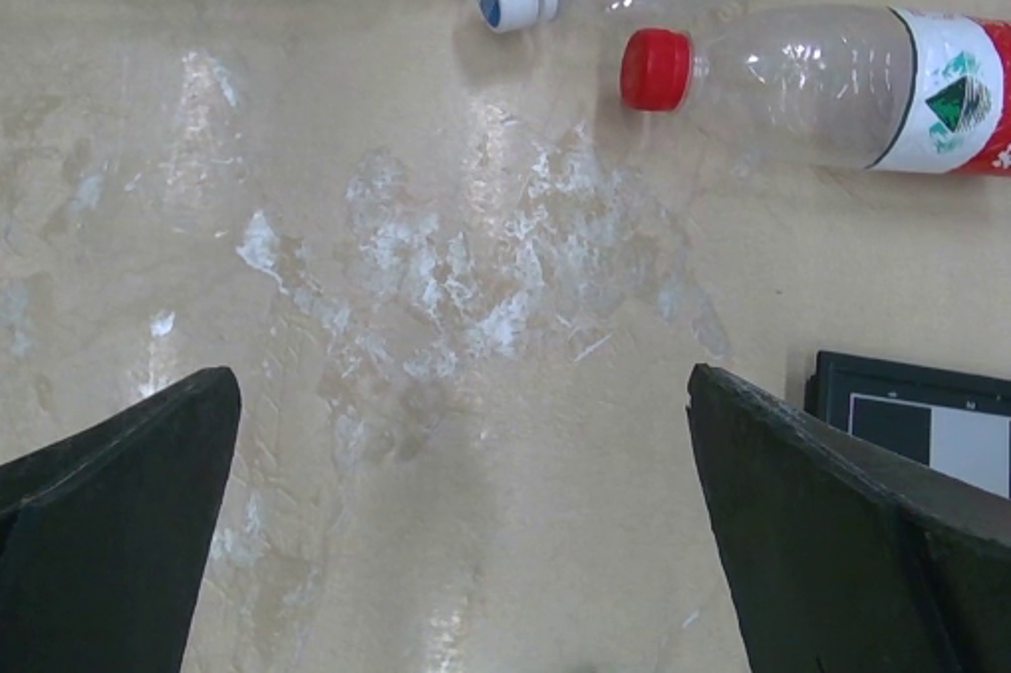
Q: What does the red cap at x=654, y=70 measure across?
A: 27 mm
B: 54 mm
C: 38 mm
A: A
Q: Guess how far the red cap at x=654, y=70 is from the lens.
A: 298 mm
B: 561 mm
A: A
